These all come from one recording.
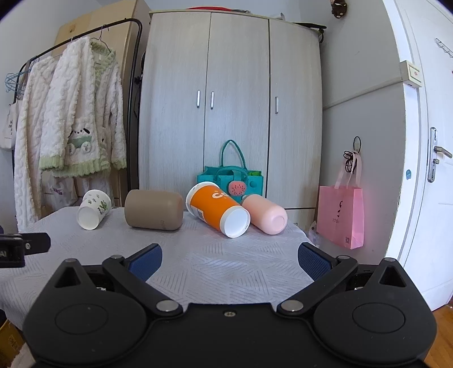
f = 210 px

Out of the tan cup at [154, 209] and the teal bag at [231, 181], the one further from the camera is the teal bag.
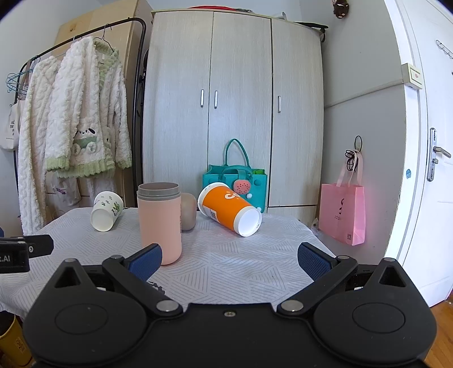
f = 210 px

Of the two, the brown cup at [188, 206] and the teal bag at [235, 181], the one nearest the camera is the brown cup.
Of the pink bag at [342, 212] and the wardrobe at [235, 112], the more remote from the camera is the wardrobe.
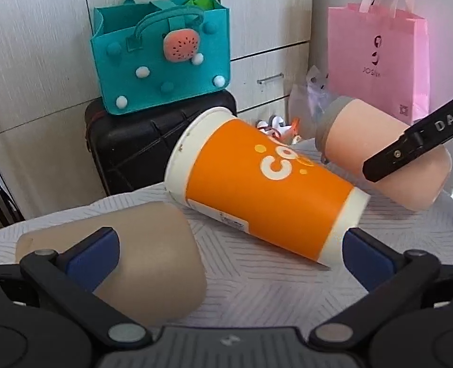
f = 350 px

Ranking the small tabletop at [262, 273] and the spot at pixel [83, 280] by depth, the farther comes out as the small tabletop at [262, 273].
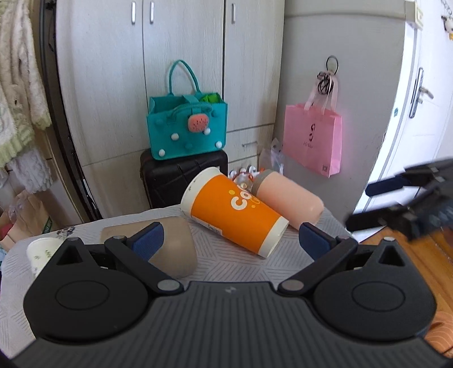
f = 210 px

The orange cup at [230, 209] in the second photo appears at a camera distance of 407mm.
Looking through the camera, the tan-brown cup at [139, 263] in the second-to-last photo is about 185mm away.
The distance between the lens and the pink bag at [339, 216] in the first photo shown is 863mm.
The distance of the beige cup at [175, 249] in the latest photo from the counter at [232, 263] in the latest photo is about 90mm.
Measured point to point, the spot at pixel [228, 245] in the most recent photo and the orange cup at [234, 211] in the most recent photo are 61mm apart.
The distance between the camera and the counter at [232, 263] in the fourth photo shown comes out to 264mm.
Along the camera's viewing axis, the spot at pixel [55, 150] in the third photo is 864mm out.
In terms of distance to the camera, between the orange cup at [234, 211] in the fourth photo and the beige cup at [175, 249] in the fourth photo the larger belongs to the orange cup.
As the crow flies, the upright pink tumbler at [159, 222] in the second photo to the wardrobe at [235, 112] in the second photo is 940mm.
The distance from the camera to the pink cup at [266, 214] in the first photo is 393mm.
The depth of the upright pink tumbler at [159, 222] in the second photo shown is 264mm.
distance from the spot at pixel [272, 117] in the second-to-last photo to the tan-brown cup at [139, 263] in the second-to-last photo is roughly 1078mm
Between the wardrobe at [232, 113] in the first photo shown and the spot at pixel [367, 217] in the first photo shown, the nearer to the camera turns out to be the spot at pixel [367, 217] in the first photo shown.
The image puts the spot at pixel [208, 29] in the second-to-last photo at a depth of 673mm.
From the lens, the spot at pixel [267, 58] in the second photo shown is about 1005mm away.
